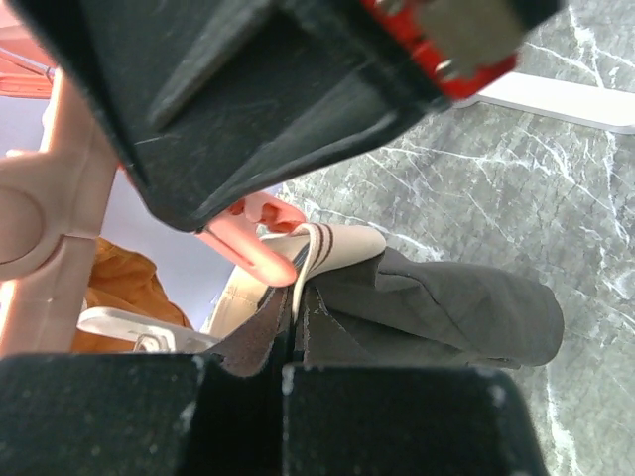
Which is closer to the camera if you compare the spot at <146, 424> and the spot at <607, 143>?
The spot at <146, 424> is nearer the lens.
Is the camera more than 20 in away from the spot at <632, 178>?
no
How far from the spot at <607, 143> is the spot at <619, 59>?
It's about 3.3 in.
